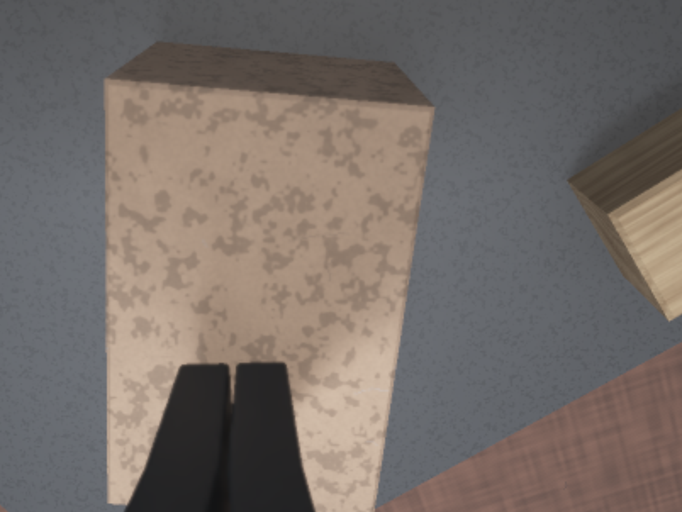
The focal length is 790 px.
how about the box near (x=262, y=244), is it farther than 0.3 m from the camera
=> Nope.
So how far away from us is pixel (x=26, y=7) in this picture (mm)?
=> 173 mm.
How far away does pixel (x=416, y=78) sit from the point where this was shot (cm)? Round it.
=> About 18 cm from the camera.
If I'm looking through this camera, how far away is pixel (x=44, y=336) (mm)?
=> The camera is 203 mm from pixel (x=44, y=336).
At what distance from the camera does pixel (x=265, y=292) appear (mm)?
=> It's 141 mm away.
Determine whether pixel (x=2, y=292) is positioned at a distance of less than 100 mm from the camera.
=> Nope.
